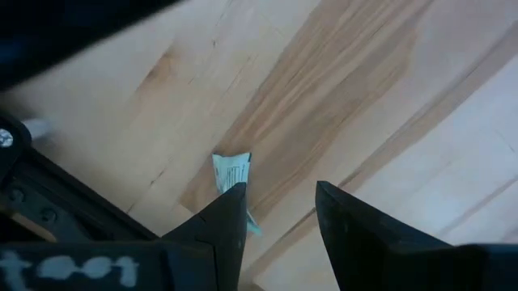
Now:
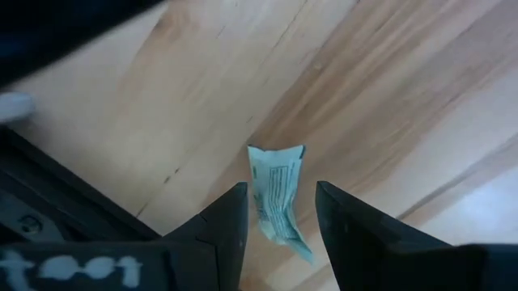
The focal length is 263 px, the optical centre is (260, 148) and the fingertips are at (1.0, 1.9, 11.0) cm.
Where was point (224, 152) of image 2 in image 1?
[195, 159]
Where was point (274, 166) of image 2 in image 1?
[230, 166]
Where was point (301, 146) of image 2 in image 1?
[248, 153]
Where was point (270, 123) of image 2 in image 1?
[227, 137]
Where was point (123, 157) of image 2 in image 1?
[117, 167]
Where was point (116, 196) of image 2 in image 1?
[110, 197]
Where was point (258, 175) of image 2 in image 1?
[219, 174]
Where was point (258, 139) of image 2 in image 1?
[219, 149]
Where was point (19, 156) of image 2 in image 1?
[39, 166]
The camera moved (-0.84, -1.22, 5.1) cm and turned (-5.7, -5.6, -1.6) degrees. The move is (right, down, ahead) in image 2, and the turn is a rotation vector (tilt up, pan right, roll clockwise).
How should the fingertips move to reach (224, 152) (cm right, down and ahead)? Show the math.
Same point in image 1: (195, 159)
Lens distortion: small
Without the rotation = (195, 159) rotated by (5.7, 5.6, 1.6) degrees = (222, 131)
Disparity in y = 131 - 152 = -21 px
Pixels from centre = 131 - 148 = -17 px
Depth = (focal length * move down - pixels from centre * move ahead) / disparity = (263 * (-1.22) - (-17) * 5.1) / (-21) = (-320.86 - (-86.7)) / (-21) = -234.16 / (-21) = 11.2 cm
Right of the camera = (x - centre x) * depth / focal length = (224 - 260) * 11.2 / 263 = -1.5 cm
Down from the camera = (y - centre y) * depth / focal length = (152 - 148) * 11.2 / 263 = 0.2 cm
From the fingertips = (right, down, depth) - fingertips = (-1.5, 0.2, 11.2) - (1.0, 1.9, 11.0) = (-2.5, -1.7, 0.2) cm
Is that point where the fingertips would close? maybe
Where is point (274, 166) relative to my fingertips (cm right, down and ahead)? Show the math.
Same point in image 1: (230, 166)
Lens distortion: small
Without the rotation = (230, 166) rotated by (5.7, 5.6, 1.6) degrees = (256, 139)
Disparity in y = 139 - 166 = -27 px
Pixels from centre = 139 - 148 = -9 px
Depth = (focal length * move down - pixels from centre * move ahead) / disparity = (263 * (-1.22) - (-9) * 5.1) / (-27) = (-320.86 - (-45.9)) / (-27) = -274.96 / (-27) = 10.2 cm
Right of the camera = (x - centre x) * depth / focal length = (274 - 260) * 10.2 / 263 = 0.5 cm
Down from the camera = (y - centre y) * depth / focal length = (166 - 148) * 10.2 / 263 = 0.7 cm
From the fingertips = (right, down, depth) - fingertips = (0.5, 0.7, 10.2) - (1.0, 1.9, 11.0) = (-0.5, -1.2, -0.8) cm
Is that point where the fingertips would close? maybe
